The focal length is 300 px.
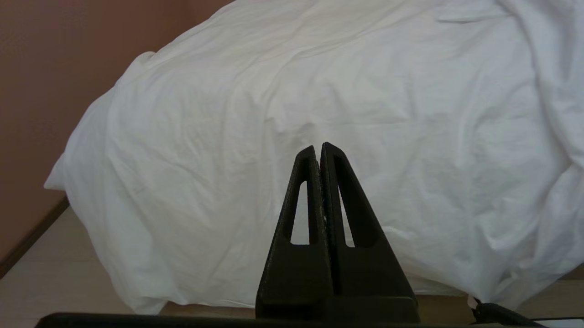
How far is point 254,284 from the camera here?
550mm

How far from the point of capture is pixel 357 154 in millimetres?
446

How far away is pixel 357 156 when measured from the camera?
44.7cm

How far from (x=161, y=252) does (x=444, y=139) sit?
1.738 feet

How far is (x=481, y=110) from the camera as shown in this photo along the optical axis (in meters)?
0.420

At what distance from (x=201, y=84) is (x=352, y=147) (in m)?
0.285

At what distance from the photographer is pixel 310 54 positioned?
51.6 cm

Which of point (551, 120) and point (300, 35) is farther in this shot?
point (300, 35)

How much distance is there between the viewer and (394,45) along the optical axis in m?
0.498

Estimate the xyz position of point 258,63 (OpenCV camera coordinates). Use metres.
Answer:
(-0.062, -0.187, 0.530)

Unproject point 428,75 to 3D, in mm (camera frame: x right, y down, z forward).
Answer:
(206, -140, 448)

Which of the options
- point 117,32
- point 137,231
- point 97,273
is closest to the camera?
point 137,231

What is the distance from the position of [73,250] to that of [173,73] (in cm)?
92.7

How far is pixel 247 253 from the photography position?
0.518m

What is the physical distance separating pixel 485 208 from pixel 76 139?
0.744m

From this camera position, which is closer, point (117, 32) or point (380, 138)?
point (380, 138)

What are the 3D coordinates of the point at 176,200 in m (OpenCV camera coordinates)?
(-0.205, 0.058, 0.519)

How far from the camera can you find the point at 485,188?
425mm

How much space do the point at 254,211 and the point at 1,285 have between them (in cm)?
111.7

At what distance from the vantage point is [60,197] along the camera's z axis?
4.137ft

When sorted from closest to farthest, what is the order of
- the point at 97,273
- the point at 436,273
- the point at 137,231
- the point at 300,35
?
1. the point at 436,273
2. the point at 137,231
3. the point at 300,35
4. the point at 97,273

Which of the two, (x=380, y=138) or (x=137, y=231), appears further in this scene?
(x=137, y=231)

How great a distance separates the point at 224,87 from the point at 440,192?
0.381 metres
